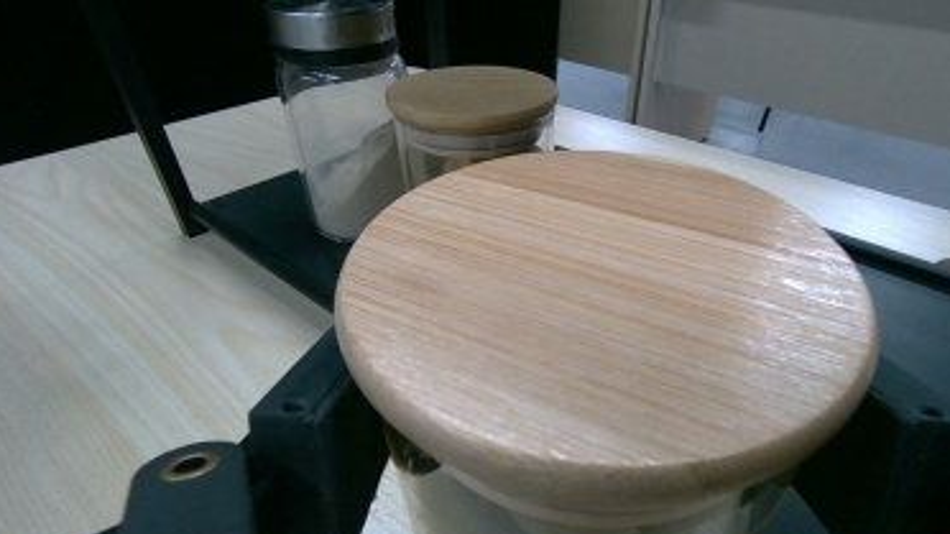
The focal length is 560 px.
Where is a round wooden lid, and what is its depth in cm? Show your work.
Position in the image: (606, 307)
Edge pixels: (338, 334), (874, 334)
Apparent size = 874 − 338 = 536 px
Physical size ≈ 6.3 cm
Depth = focal length × physical size / apparent size = 560 × 6.3 / 536 = 6.6 cm
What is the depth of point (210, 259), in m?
0.28
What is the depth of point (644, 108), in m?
1.67
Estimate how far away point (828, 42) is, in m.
1.29
